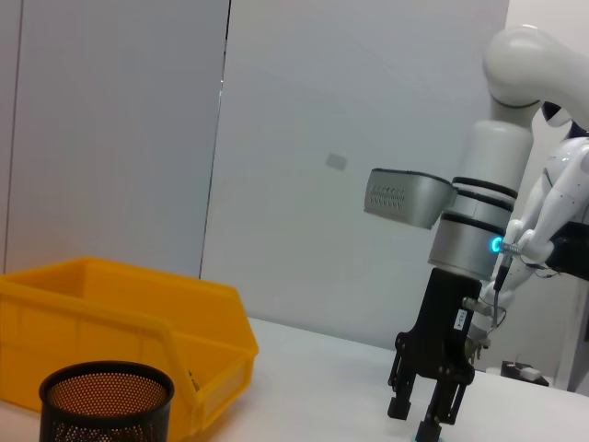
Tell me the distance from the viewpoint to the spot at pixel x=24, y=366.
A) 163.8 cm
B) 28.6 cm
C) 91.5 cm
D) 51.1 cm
D
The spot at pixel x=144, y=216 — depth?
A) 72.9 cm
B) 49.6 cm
A
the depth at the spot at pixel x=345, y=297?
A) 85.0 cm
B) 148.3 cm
A
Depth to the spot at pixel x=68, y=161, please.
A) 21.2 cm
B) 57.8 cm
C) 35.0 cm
B
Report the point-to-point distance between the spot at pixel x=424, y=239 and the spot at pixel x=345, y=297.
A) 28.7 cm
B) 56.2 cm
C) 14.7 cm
C
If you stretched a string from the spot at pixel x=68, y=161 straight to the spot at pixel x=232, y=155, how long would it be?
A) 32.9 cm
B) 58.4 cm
A
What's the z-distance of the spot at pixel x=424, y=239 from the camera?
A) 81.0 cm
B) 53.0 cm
A
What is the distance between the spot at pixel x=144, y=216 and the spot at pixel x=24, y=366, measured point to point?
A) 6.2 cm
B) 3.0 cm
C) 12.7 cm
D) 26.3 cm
D
